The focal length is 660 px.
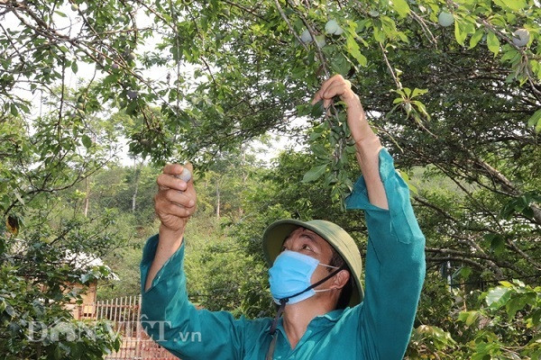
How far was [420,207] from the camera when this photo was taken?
8.00m

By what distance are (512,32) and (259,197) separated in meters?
6.75

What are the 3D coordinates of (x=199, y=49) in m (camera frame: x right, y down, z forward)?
(-0.46, -0.84, 4.25)

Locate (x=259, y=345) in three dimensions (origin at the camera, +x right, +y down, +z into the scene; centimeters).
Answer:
(-3, 49, 196)

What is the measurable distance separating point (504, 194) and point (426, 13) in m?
5.47

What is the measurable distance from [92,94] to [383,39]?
281cm

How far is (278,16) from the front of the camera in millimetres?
3557

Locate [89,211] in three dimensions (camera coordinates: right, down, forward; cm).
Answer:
(-857, 147, 3136)

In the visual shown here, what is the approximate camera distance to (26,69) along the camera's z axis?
4.15m

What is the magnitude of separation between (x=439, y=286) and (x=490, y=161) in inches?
83.2

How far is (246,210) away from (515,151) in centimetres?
416

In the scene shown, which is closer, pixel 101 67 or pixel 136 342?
pixel 101 67

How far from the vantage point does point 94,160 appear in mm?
6402

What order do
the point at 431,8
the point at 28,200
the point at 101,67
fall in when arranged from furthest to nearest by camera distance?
the point at 28,200 > the point at 101,67 > the point at 431,8

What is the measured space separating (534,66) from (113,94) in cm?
275

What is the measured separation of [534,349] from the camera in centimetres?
301

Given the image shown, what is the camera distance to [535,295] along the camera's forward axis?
2.64 metres

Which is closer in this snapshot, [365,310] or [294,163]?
[365,310]

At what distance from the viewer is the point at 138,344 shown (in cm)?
1338

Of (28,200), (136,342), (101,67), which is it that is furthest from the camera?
(136,342)

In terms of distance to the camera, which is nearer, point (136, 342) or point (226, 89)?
point (226, 89)

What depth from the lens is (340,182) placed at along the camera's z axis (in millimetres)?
1878

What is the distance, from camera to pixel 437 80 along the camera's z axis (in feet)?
20.0
